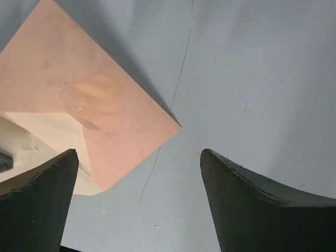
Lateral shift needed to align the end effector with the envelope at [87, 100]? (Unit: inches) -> 1.9 inches to the left or so.
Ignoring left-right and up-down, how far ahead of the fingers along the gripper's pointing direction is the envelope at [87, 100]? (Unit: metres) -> About 0.072 metres.
